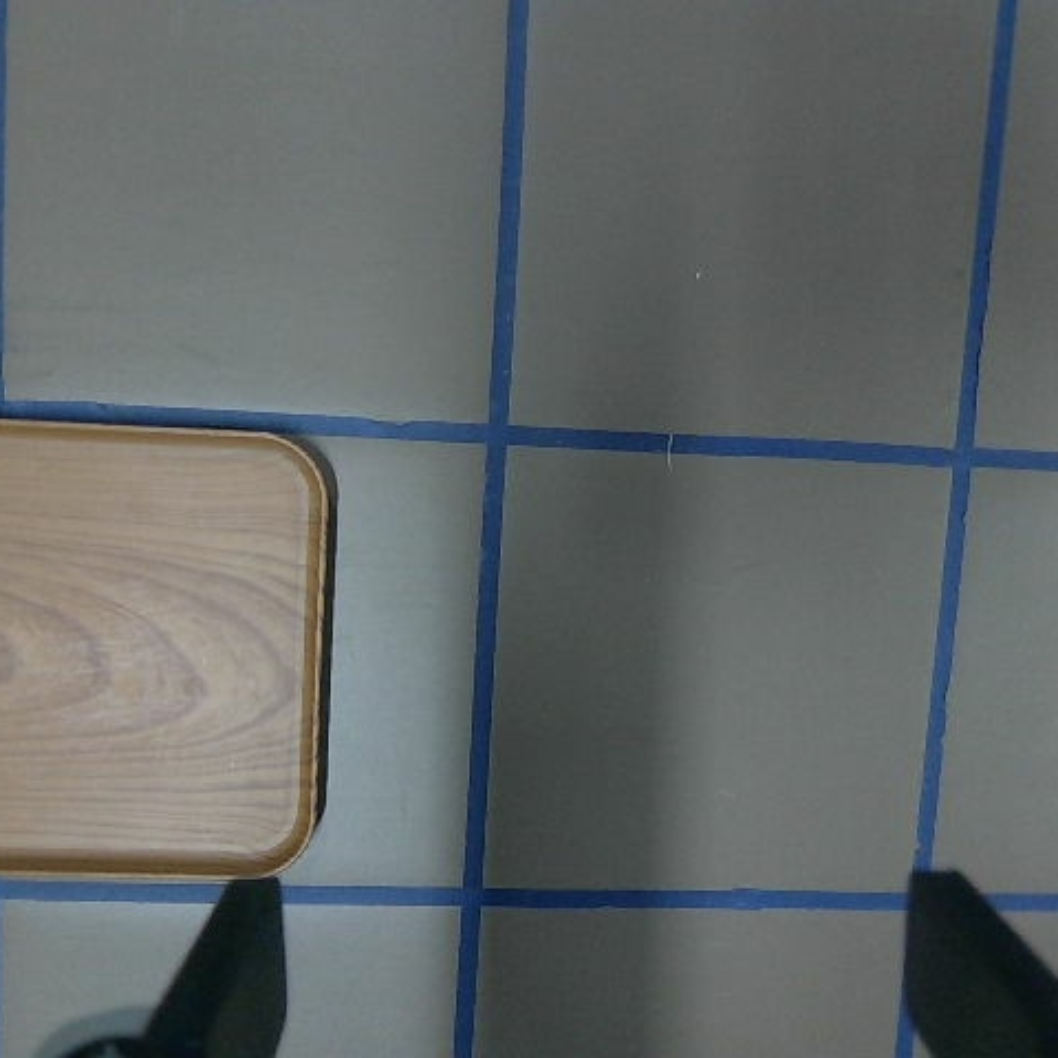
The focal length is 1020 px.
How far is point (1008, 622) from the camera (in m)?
0.540
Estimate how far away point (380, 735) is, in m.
0.520
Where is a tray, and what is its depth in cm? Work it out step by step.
Location: (65, 622)
Edges: (52, 872), (64, 424)
Size in pixels = sqrt((64 - 52)**2 + (872 - 424)**2) = 448 px
Actual size ~ 22.5 cm
Depth = focal length * actual size / size in pixels = 1020 * 22.5 / 448 = 51.2 cm
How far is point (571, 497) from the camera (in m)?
0.516
